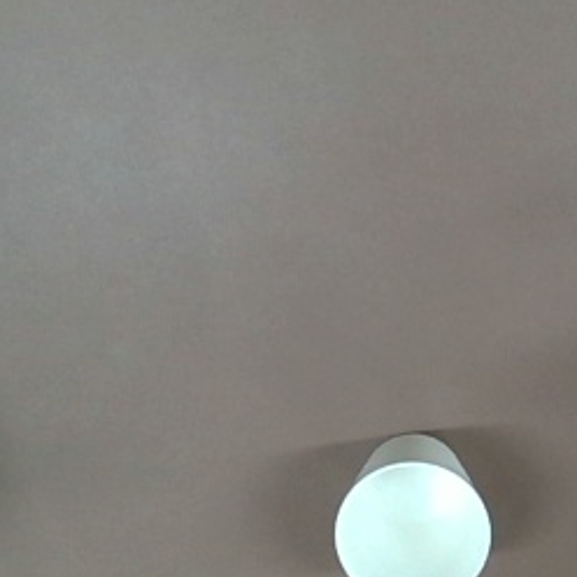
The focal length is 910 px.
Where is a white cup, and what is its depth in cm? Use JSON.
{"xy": [412, 533], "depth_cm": 44.1}
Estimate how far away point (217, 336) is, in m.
0.51
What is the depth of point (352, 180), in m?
0.49
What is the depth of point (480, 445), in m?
0.52
